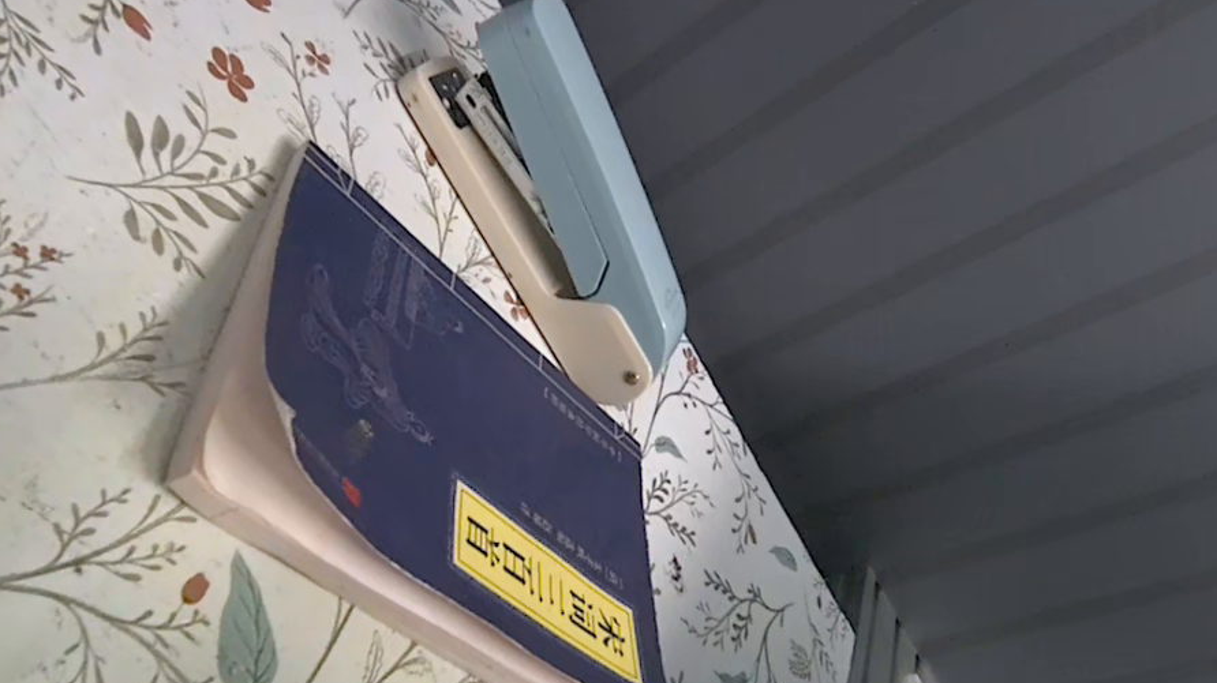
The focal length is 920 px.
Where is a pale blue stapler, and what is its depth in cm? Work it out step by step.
Location: (523, 127)
Opposite edges: (483, 52), (665, 359)
Size in the image = √((665 - 483)² + (359 - 52)²) = 357 px
Physical size ≈ 13.1 cm
Depth = focal length × physical size / size in the image = 920 × 13.1 / 357 = 33.8 cm
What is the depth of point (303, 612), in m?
0.245
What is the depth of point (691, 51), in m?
0.514
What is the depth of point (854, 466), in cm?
58.2
